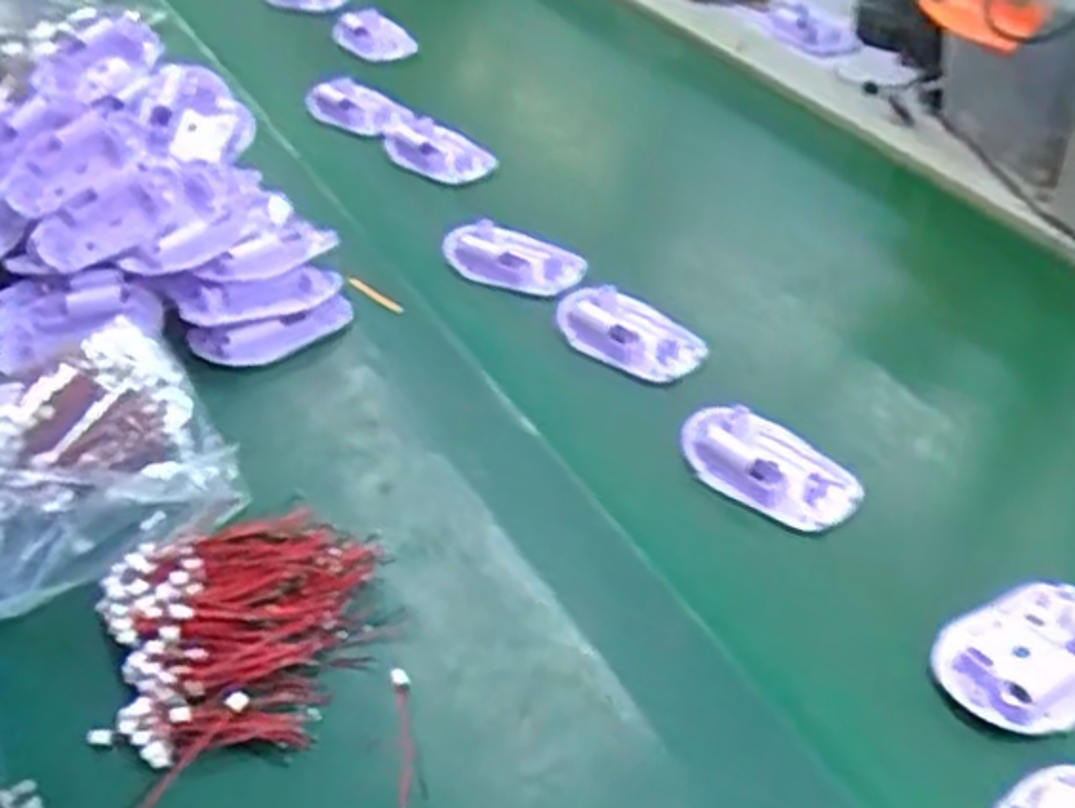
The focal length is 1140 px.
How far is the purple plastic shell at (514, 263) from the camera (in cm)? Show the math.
Edge pixels: (444, 235), (576, 285)
Actual span ≈ 9.5 cm
Apparent span = √((576 - 444)² + (285 - 235)²) = 141 px
Depth = focal length · actual span / apparent span = 1140 · 9.5 / 141 = 76.8 cm
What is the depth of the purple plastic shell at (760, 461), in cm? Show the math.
Edge pixels: (683, 424), (855, 512)
Actual span ≈ 10.4 cm
Apparent span = √((855 - 683)² + (512 - 424)²) = 193 px
Depth = focal length · actual span / apparent span = 1140 · 10.4 / 193 = 61.4 cm
